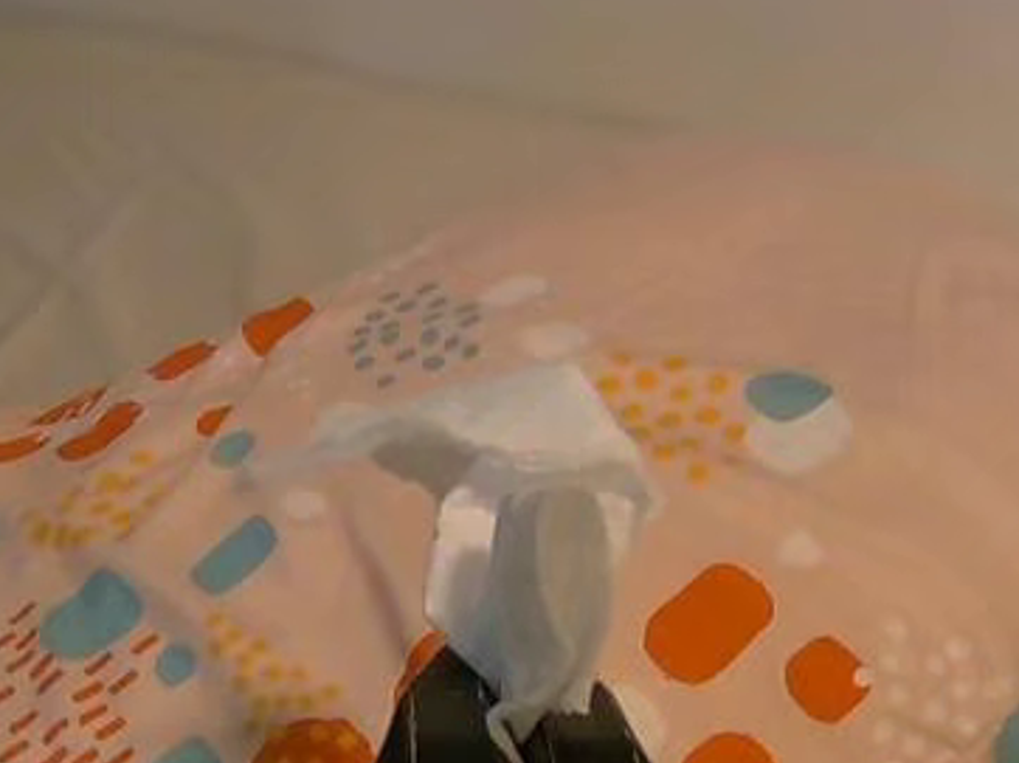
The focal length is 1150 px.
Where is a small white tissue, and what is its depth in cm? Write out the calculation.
Location: (533, 477)
Opposite edges: (425, 583), (635, 446)
Apparent size = √((635 − 425)² + (583 − 446)²) = 251 px
True size ≈ 2.1 cm
Distance = focal length × true size / apparent size = 1150 × 2.1 / 251 = 9.6 cm
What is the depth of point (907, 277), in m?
0.395
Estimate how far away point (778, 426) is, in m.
0.338
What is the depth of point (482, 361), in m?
0.371
